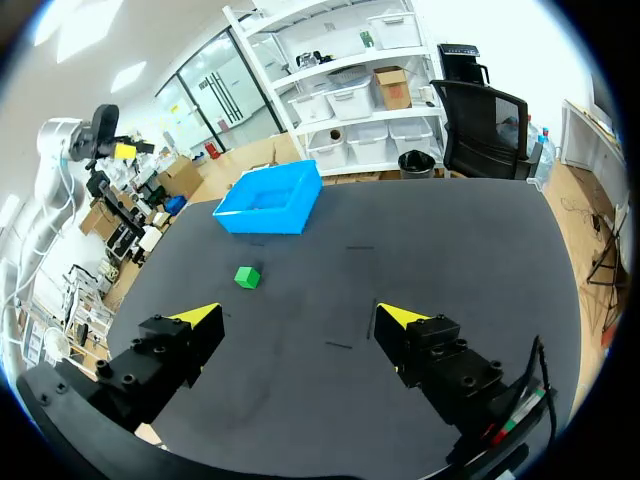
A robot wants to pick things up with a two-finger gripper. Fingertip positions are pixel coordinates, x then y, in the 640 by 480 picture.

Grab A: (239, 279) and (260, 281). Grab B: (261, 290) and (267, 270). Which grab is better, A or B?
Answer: A

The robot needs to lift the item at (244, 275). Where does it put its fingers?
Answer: [[245, 299], [248, 264]]

